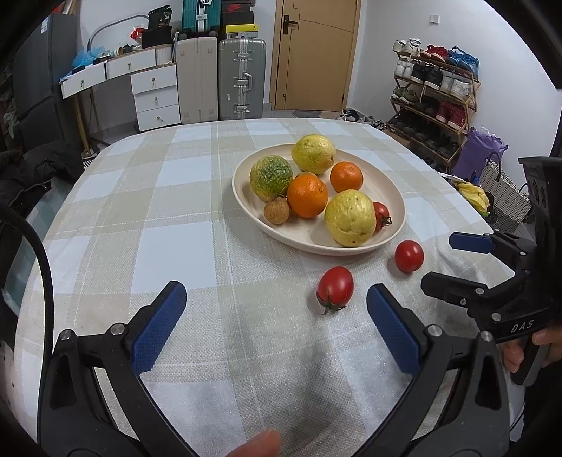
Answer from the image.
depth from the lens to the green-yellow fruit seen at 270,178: 205 mm
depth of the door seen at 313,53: 1655 mm
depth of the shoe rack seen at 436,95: 1021 mm
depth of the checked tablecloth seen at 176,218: 210 mm
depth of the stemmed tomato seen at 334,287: 141 mm
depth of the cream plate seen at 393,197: 236 mm
